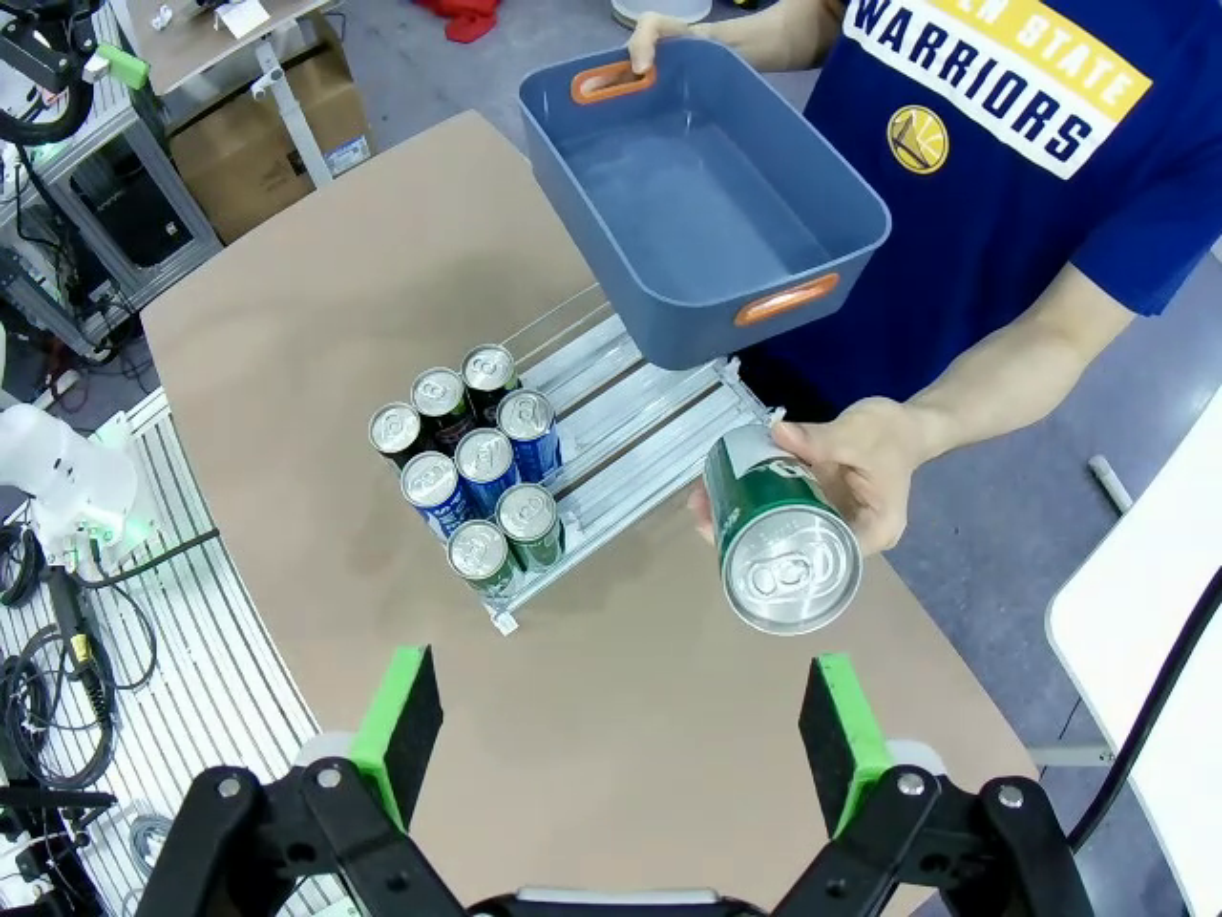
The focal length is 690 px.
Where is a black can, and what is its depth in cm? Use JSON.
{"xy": [440, 392], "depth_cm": 63.7}
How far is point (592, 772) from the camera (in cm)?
63.5
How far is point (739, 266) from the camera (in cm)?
53.5
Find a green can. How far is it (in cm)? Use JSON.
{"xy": [527, 516], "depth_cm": 57.8}
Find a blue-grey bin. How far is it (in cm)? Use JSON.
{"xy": [728, 230], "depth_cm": 54.9}
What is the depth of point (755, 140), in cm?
54.1
